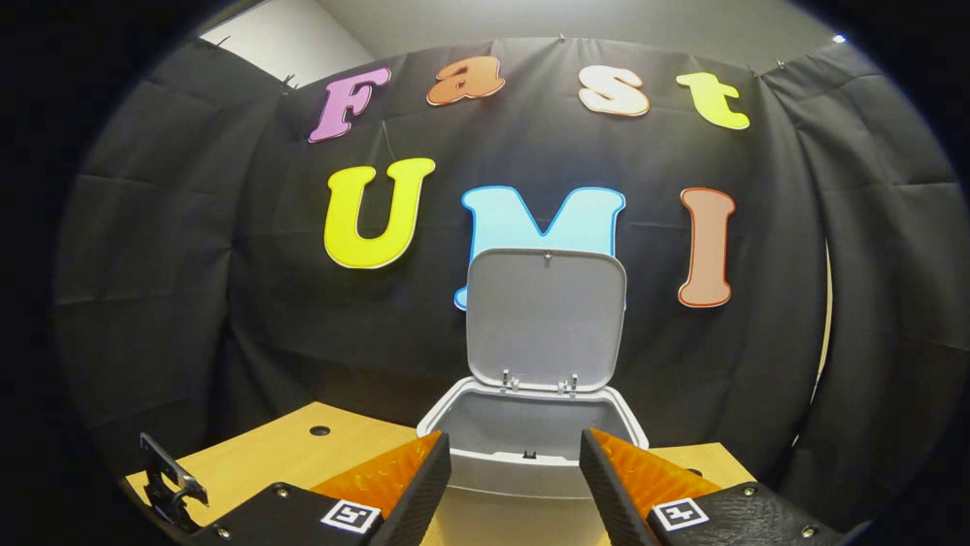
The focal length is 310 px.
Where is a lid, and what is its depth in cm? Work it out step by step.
Position in the image: (544, 326)
Edge pixels: (467, 316), (622, 322)
Size in the image = √((622 - 467)² + (322 - 316)²) = 155 px
Physical size ≈ 19.2 cm
Distance = focal length · physical size / size in the image = 310 · 19.2 / 155 = 38.4 cm
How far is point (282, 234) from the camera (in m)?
0.658
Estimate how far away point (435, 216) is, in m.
0.632
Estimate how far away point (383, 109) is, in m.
0.641
